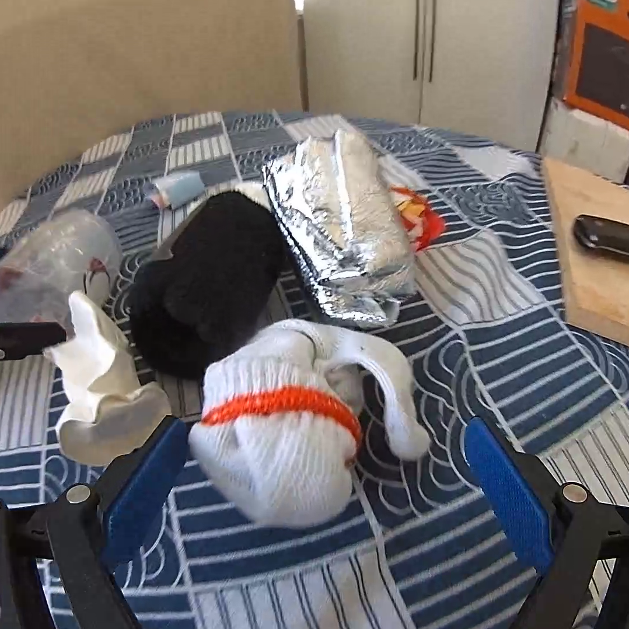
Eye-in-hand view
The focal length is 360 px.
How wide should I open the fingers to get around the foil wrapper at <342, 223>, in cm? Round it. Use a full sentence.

Side to side, the width of the foil wrapper at <342, 223> is about 5 centimetres.

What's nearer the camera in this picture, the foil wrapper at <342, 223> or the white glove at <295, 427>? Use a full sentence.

Weighing the foil wrapper at <342, 223> against the white glove at <295, 427> for camera distance, the nearer is the white glove.

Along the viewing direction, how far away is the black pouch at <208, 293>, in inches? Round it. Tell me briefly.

The black pouch at <208, 293> sits 5 inches from the camera.

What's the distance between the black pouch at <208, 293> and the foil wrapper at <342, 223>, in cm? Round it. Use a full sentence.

The straight-line distance between the black pouch at <208, 293> and the foil wrapper at <342, 223> is 6 centimetres.

